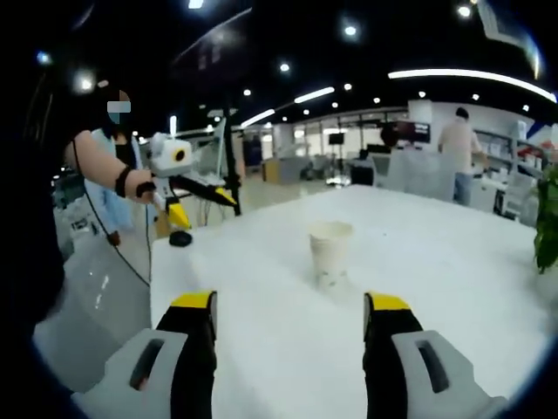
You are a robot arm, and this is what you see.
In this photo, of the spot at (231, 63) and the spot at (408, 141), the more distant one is the spot at (408, 141).
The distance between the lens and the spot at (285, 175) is 500 cm.
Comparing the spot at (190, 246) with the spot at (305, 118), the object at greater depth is the spot at (305, 118).
